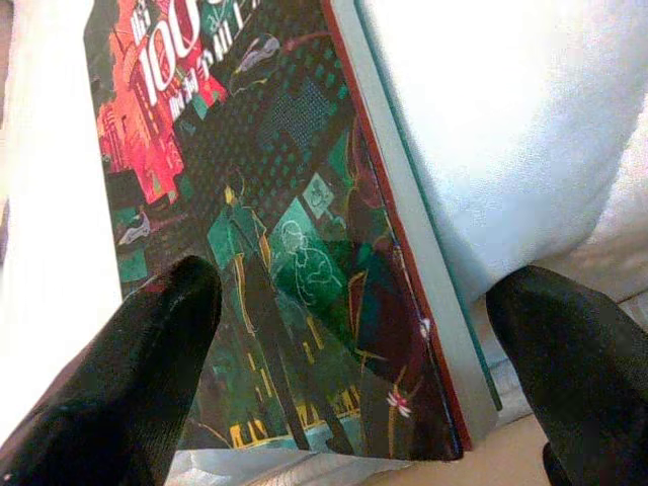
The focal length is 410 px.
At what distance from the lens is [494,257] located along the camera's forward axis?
9.0 cm

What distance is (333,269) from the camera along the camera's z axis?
0.10 m

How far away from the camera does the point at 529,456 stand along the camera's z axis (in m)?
0.11

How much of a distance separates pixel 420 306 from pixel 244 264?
0.06m

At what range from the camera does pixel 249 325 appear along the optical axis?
0.13m

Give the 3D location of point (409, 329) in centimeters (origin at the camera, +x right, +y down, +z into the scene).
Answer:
(1.8, 1.9, 8.4)

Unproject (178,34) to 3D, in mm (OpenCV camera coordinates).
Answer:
(-53, -75, 149)

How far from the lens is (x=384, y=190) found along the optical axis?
87 mm

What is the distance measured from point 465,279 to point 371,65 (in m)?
0.06

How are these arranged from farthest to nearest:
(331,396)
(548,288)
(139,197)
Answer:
(139,197) > (331,396) > (548,288)

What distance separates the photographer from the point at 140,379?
6.2 cm

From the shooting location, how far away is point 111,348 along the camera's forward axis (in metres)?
0.06

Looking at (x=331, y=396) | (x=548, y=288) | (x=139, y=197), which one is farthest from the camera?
(x=139, y=197)

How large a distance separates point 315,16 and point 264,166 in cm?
4.1

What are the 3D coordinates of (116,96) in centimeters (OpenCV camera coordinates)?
(-9.8, -6.7, 19.2)

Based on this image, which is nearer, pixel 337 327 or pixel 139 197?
pixel 337 327

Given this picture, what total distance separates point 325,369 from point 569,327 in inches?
2.25

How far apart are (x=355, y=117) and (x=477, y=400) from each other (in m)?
0.07

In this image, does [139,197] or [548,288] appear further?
[139,197]

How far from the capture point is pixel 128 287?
185mm

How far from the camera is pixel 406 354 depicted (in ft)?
0.28

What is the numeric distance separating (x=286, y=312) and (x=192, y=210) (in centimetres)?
6.0
